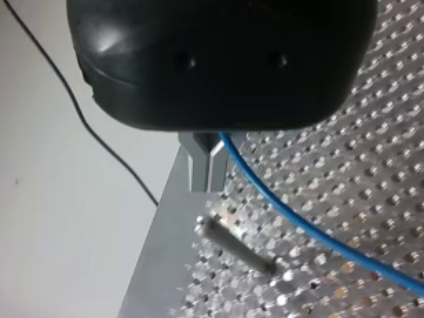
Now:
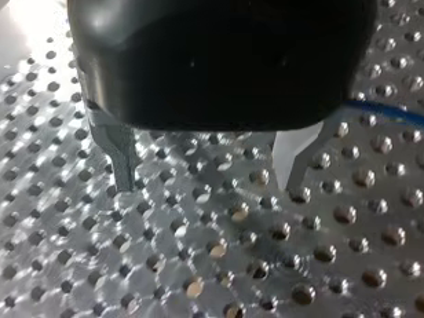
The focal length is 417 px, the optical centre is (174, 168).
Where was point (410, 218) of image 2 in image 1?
out of view
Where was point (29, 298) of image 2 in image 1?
out of view
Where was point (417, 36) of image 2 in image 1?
out of view
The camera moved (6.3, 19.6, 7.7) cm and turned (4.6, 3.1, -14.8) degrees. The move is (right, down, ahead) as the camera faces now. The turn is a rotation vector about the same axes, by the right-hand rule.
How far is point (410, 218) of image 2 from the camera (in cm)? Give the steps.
Same point in image 1: out of view, so can't triangulate
Estimated depth: about 17.3 cm
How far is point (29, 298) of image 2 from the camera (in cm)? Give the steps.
Same point in image 1: out of view, so can't triangulate
Estimated depth: about 19.4 cm
